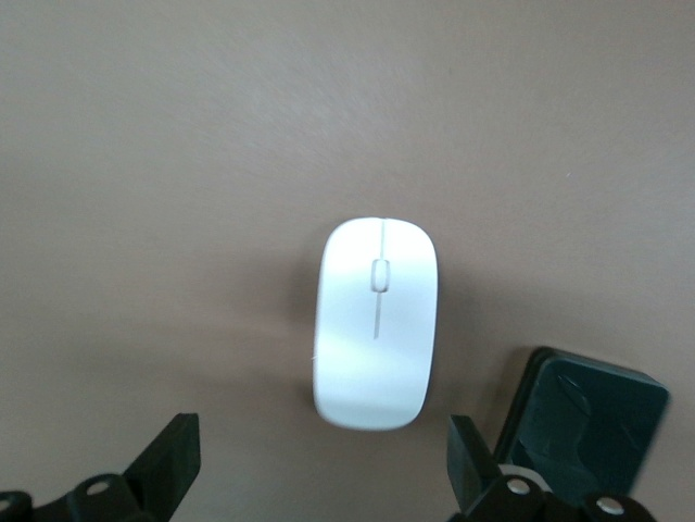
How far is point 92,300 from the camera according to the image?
0.229m

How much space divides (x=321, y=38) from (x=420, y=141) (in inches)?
2.79

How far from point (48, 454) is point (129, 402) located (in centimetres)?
5.9

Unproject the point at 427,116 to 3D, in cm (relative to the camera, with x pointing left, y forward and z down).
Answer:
(-3.9, 21.4, -7.6)

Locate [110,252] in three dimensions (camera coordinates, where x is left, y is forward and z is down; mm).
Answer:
(129, 225, -7)

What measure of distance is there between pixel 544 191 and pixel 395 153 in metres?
0.081

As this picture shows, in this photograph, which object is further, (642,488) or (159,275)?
(642,488)

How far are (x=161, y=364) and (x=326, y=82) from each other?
177mm

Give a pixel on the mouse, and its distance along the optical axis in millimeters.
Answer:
(375, 326), 211 millimeters

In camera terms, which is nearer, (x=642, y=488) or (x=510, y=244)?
(x=510, y=244)

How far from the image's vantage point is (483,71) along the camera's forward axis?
21.1cm

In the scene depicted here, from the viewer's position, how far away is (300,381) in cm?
23.7

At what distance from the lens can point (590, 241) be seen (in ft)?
0.737

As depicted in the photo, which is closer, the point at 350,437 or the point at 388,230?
the point at 388,230

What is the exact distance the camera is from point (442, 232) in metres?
0.224

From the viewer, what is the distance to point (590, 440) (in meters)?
0.220

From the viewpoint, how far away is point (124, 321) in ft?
0.759

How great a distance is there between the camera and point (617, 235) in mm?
224
